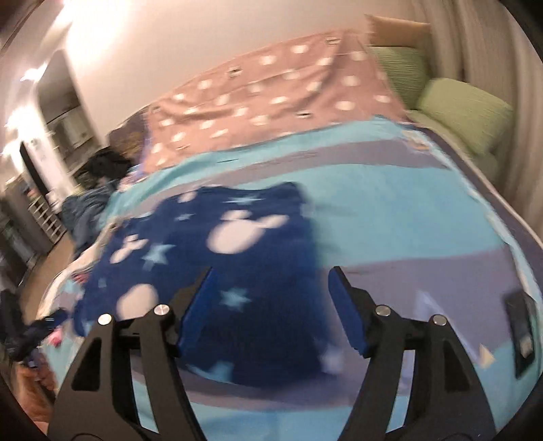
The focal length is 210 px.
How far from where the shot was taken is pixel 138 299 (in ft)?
0.65

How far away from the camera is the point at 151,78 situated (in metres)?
1.07

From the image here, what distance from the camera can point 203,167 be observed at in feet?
2.53

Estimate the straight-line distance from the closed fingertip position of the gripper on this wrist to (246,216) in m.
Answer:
0.18

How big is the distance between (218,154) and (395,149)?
0.64 m

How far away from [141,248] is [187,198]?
0.448 feet

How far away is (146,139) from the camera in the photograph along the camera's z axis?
1.14 metres

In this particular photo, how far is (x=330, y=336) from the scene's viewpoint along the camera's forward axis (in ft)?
0.57

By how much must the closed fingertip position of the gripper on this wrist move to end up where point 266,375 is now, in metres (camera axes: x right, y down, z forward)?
(-0.005, 0.103, 0.015)

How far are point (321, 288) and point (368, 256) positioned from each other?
74mm

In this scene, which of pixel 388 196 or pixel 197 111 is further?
pixel 197 111

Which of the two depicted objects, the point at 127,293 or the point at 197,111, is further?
the point at 197,111

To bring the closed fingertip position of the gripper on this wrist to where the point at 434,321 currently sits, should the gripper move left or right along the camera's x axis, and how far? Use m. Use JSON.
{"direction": "right", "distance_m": 0.065}

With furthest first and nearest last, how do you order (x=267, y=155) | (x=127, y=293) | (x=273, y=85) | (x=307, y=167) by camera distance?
(x=273, y=85) → (x=267, y=155) → (x=307, y=167) → (x=127, y=293)

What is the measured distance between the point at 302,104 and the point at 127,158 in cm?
120.1

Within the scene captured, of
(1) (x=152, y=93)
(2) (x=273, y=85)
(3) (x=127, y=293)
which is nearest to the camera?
(3) (x=127, y=293)

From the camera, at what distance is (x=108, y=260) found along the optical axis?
0.968 feet

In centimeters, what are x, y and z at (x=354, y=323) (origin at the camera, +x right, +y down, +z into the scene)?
(3.4, 4.4, 7.2)

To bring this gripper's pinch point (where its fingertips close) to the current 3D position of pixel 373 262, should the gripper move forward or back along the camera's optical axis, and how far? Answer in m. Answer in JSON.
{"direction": "forward", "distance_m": 0.098}

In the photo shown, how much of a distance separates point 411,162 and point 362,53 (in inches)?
33.99

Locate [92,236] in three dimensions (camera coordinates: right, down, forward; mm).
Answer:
(-885, 105, 746)

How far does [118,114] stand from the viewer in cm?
122.9

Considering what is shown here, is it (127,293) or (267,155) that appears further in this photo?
(267,155)

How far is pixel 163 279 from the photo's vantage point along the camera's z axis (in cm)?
22.2

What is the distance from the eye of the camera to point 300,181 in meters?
0.39

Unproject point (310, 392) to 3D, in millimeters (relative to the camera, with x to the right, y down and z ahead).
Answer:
(34, 154, 130)

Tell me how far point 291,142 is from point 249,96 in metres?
0.47
